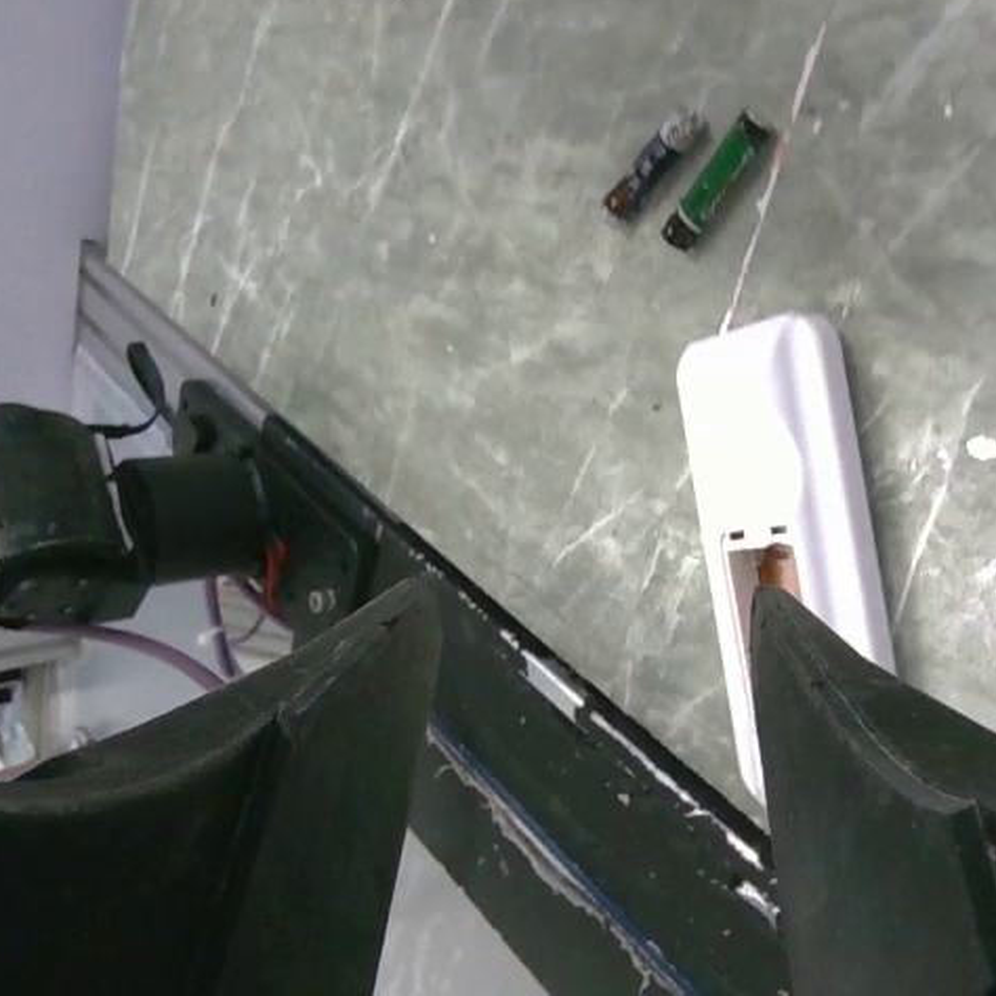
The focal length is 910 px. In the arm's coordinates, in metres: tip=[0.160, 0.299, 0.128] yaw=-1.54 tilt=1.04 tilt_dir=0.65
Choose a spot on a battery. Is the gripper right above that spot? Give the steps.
Battery: at (749, 135)
Spot straight below the gripper: (928, 529)
Error right in the image ~ -0.050 m
Error up in the image ~ 0.106 m
Image right, in the arm's axes = (cos(yaw), sin(yaw)) = (cos(-1.54), sin(-1.54)) = (0.031, -1.000)
Image up, in the arm's axes = (-sin(yaw), cos(yaw)) = (1.000, 0.031)
Move = error right * image right + error up * image up = -0.050 * (0.031, -1.000) + 0.106 * (1.000, 0.031) = (0.104, 0.053) m
Goal = tip + move = (0.160, 0.299) + (0.104, 0.053) = (0.264, 0.352) m
Length of the move = sqrt(0.104**2 + 0.053**2) = 0.117 m
Lined up (within 0.02 m)? 0.117 >= 0.02, so no
